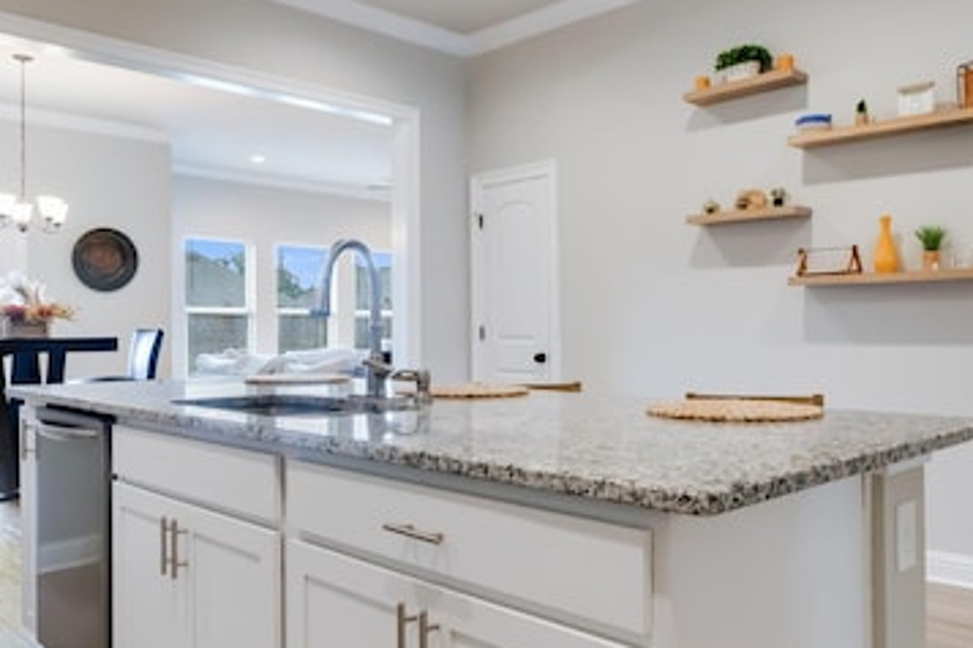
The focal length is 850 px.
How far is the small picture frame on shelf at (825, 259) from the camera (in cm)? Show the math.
Opposite edges: (796, 263), (862, 258)
Actual size: about 28.1 cm
Apparent size = sqrt((862 - 796)^2 + (263 - 258)^2) = 66 px
Distance from the camera = focal length * actual size / apparent size = 850 * 28.1 / 66 = 361.9 cm
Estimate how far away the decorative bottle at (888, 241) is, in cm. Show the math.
Opposite edges: (882, 214), (888, 274)
Actual size: about 23.8 cm
Apparent size = sqrt((888 - 882)^2 + (274 - 214)^2) = 60 px
Distance from the camera = focal length * actual size / apparent size = 850 * 23.8 / 60 = 337.2 cm
